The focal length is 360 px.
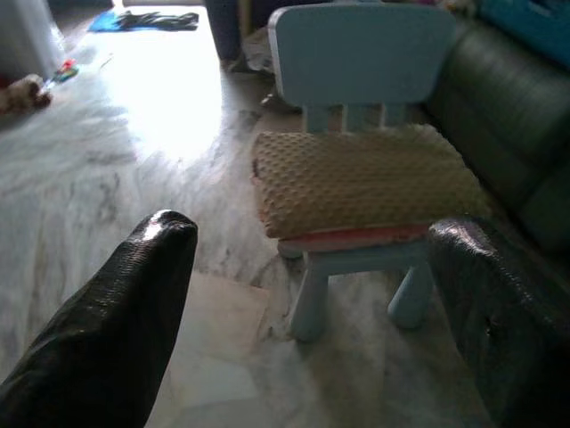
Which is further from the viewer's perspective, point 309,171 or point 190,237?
point 309,171

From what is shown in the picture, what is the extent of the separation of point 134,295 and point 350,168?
646 millimetres

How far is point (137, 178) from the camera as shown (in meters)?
1.297

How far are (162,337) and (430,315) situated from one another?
99.4cm

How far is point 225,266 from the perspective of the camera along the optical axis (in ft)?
3.418

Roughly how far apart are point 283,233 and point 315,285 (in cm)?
22.7

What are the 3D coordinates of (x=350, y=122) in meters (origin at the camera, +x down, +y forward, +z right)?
(-0.206, 0.819, 0.137)

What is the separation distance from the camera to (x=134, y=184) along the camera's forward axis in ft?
4.190

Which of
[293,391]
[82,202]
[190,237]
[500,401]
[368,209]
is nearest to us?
[500,401]

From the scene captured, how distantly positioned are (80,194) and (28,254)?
0.261m

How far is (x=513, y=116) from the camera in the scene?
1.052 metres

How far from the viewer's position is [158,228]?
8.8 centimetres

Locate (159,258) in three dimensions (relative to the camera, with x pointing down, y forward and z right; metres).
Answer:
(0.009, 0.078, -0.028)

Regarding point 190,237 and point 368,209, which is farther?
point 368,209

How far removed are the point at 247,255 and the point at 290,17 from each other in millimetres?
643

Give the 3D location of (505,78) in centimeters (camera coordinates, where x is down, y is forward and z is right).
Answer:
(-41.2, 109.5, 65.3)

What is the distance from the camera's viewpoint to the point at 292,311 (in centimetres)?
94.9

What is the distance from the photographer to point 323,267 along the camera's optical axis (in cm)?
71.2

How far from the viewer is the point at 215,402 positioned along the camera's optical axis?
805 mm

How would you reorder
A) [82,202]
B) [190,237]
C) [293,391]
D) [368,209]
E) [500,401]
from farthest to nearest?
[82,202] > [293,391] > [368,209] > [190,237] > [500,401]

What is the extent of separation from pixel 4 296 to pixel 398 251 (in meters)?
1.006

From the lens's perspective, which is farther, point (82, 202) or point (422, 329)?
point (82, 202)

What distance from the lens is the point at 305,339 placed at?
89.2 cm
